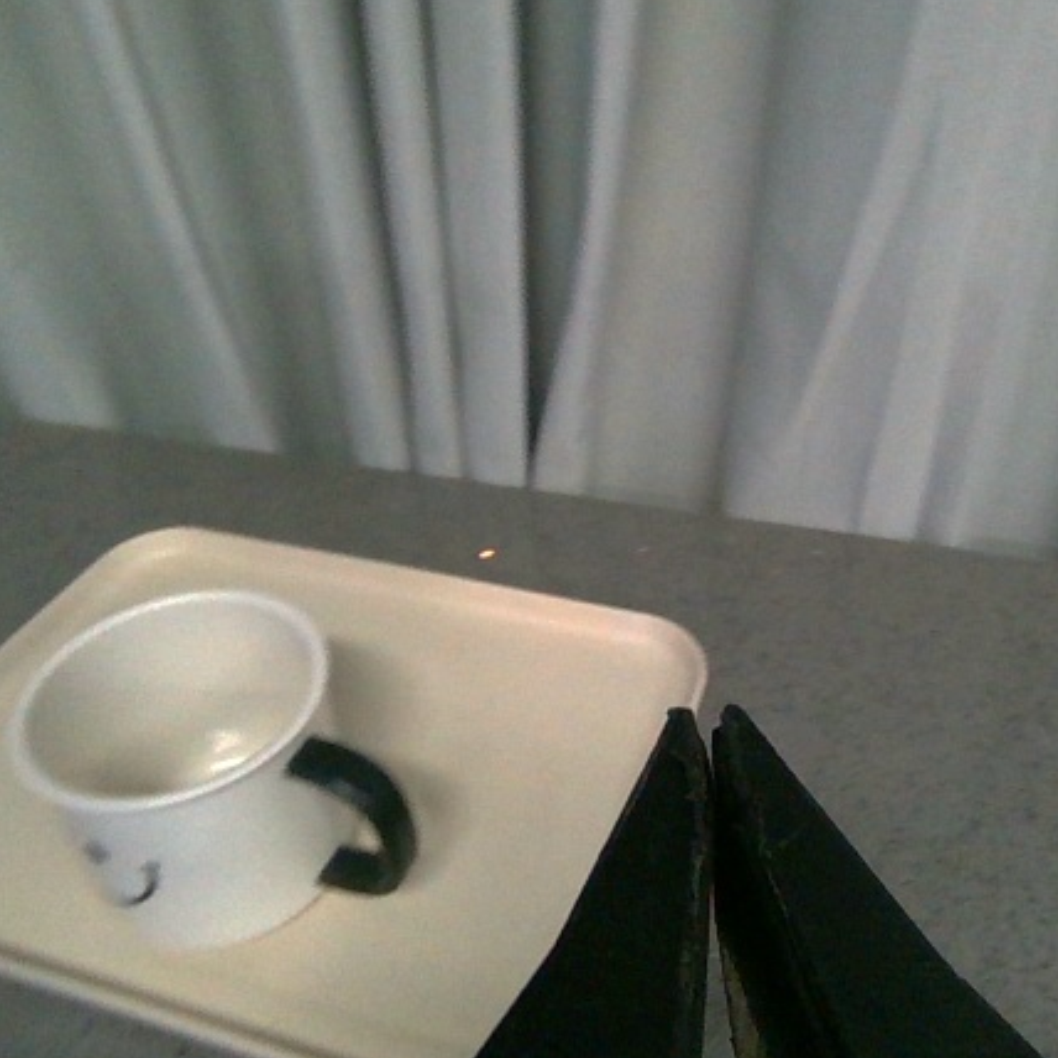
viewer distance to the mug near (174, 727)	35.9 cm.
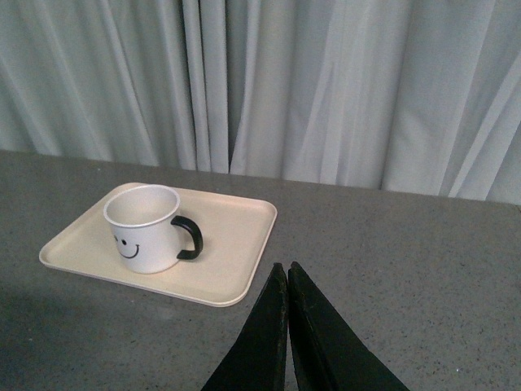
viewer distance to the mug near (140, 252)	39.7 cm.
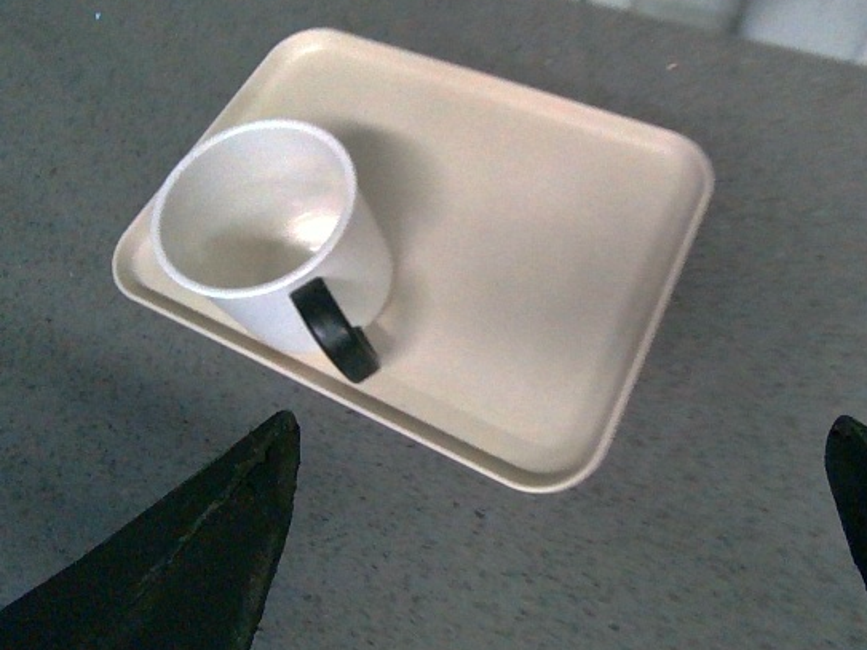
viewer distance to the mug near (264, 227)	35.8 cm.
